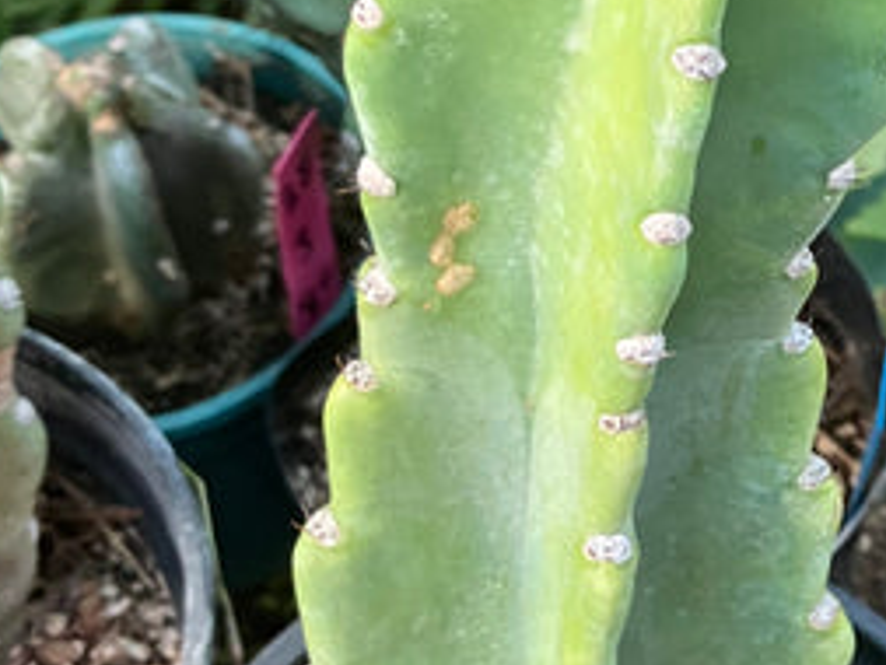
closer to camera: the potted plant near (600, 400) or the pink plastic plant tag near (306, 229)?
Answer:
The potted plant.
